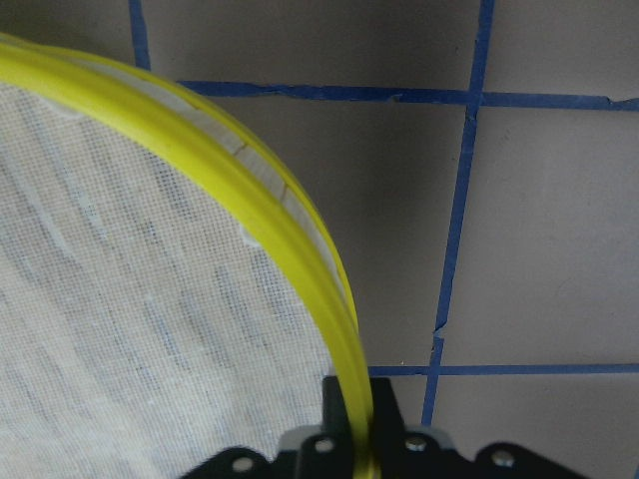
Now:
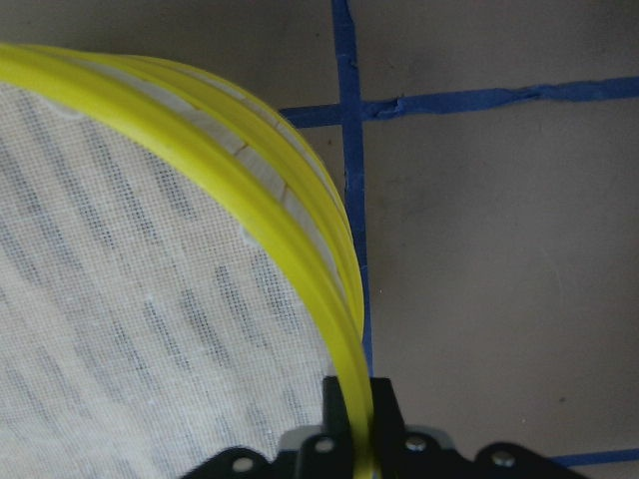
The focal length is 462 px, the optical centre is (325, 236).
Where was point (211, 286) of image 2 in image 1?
moved
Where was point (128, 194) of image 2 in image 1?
moved
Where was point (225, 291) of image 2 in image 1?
moved
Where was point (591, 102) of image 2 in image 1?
[313, 99]
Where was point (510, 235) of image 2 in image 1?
hidden
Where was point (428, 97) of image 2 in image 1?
[198, 82]
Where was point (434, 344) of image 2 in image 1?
hidden
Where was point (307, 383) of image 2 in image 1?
moved
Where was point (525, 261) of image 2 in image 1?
hidden
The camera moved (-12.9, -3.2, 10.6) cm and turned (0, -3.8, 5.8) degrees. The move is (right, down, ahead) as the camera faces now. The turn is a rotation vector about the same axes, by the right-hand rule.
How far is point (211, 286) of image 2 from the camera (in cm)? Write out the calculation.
In image 1: it moved, so can't triangulate
Estimated depth ~ 14.9 cm
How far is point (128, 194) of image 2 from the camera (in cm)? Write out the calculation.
In image 1: it moved, so can't triangulate
Estimated depth ~ 13.9 cm
